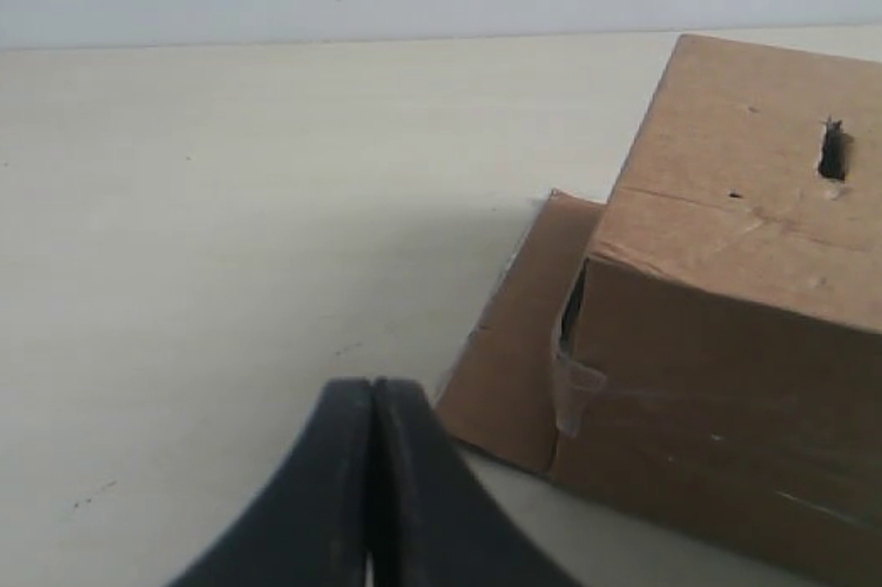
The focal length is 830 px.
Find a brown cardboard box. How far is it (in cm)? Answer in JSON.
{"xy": [732, 376], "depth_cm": 26.4}
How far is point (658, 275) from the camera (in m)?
0.258
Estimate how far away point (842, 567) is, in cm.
28.7
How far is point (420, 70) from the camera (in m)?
0.628
